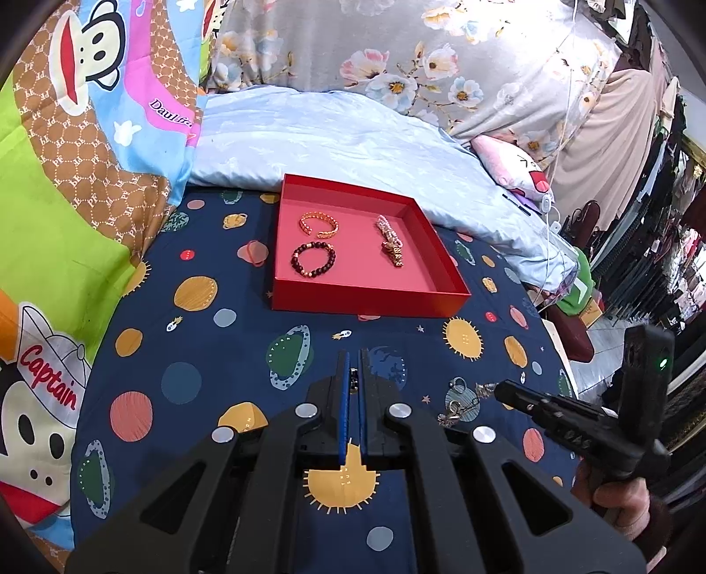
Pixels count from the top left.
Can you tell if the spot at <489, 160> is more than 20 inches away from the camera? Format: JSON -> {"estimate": true}
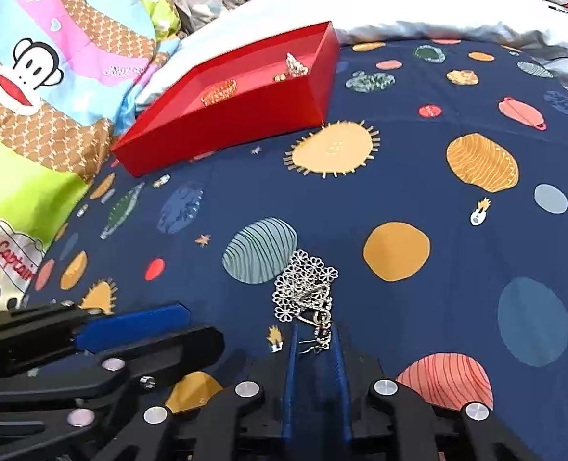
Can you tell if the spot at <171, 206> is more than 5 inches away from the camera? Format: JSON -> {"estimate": true}
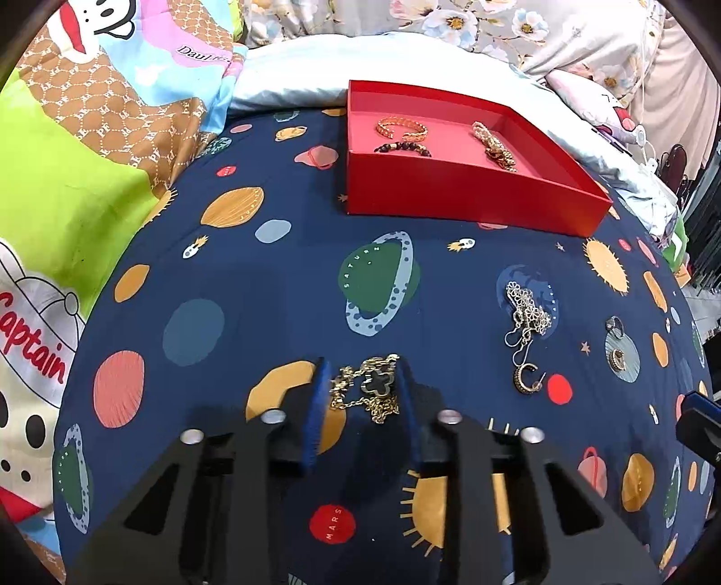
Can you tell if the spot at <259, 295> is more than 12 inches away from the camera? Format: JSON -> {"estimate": false}
